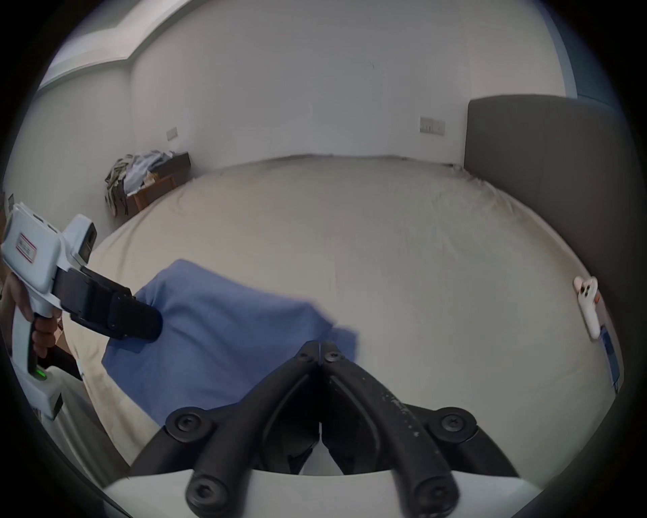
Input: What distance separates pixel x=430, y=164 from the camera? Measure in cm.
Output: It's roughly 97.2 centimetres from the lens.
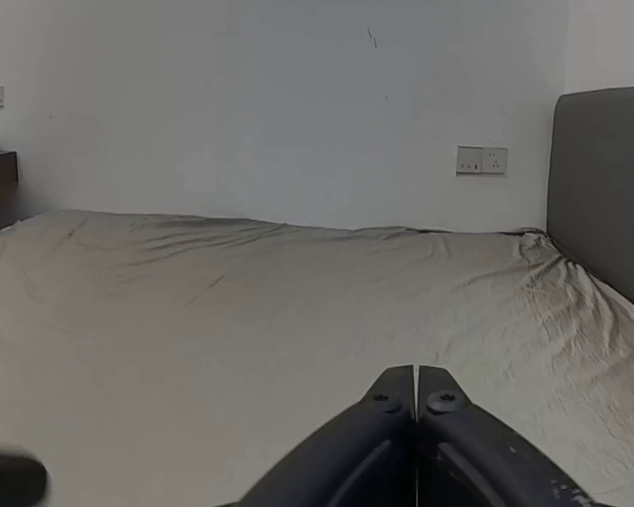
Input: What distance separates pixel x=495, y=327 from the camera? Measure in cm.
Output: It's roughly 75.8 centimetres from the lens.
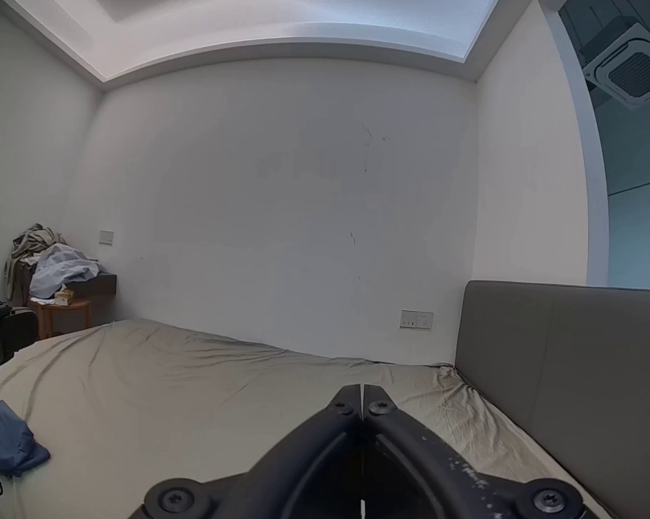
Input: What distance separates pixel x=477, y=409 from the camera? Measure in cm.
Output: It's roughly 78.5 centimetres from the lens.
